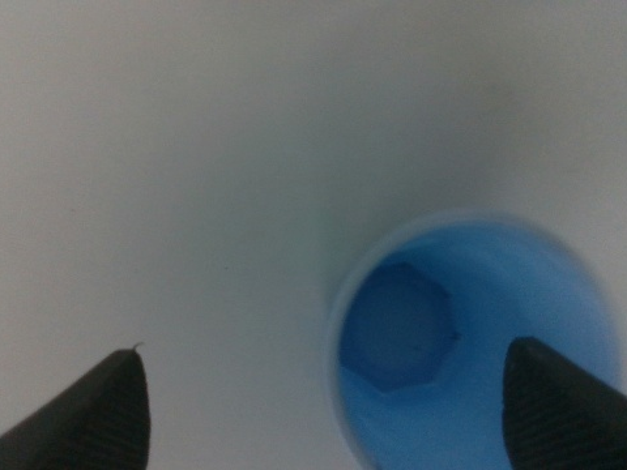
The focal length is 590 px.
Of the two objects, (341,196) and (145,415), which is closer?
(145,415)

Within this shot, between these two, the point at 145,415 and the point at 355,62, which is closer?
the point at 145,415

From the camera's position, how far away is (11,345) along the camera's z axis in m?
0.196

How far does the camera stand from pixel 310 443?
0.669 feet

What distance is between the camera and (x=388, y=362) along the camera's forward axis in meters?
0.208

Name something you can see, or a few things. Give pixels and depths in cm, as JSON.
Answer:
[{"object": "cup", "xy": [464, 342], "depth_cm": 20.8}]

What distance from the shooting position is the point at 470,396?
201mm

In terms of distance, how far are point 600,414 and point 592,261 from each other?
14.5 centimetres

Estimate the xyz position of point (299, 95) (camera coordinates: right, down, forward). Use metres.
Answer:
(-0.005, -0.049, 0.210)

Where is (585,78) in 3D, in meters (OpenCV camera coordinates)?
(0.100, -0.057, 0.219)

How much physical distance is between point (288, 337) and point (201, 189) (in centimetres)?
5.9

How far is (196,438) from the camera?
0.657 feet

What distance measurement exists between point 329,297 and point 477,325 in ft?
0.171

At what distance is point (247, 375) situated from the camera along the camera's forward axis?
0.667 feet

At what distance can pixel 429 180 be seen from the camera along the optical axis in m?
0.212

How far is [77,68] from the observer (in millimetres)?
203

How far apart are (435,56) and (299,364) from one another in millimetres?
121
